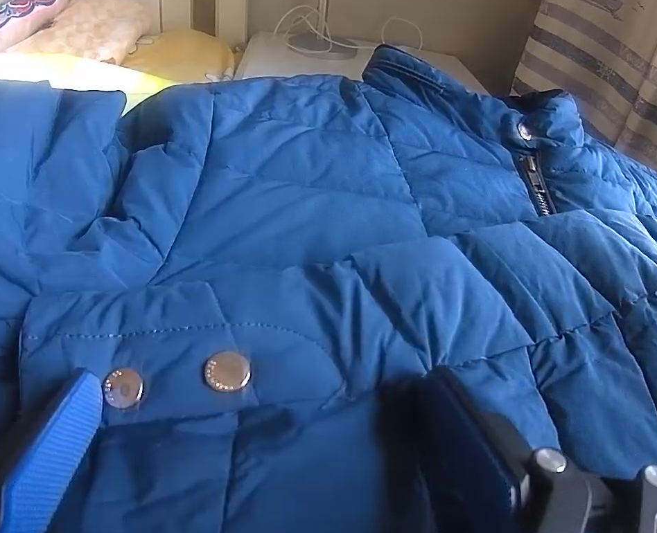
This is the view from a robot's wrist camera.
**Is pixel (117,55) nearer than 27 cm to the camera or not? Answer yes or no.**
no

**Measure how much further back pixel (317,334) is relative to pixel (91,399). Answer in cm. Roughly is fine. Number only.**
3

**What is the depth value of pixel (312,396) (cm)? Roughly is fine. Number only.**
12

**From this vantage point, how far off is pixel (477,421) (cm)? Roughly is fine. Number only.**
9

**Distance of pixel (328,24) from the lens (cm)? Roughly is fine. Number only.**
90

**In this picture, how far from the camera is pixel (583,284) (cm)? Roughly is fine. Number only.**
15

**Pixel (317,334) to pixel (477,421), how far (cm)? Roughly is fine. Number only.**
6

